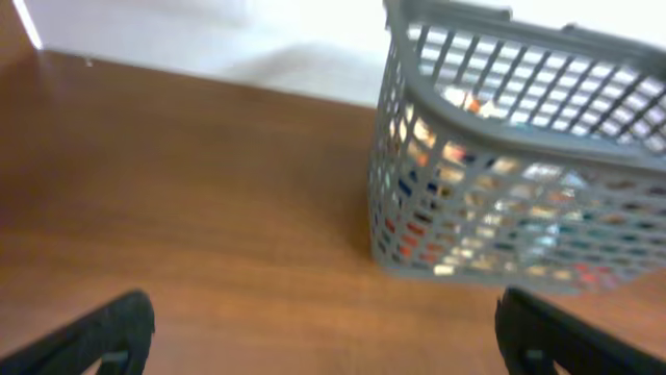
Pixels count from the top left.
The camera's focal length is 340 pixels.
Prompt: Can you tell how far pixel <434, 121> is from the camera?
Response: Approximately 24.6 cm

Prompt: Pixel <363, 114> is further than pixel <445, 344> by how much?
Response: Approximately 30.8 cm

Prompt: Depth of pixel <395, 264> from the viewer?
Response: Approximately 42.0 cm

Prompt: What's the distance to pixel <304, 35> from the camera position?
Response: Approximately 64.9 cm

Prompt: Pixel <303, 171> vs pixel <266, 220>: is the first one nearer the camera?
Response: No

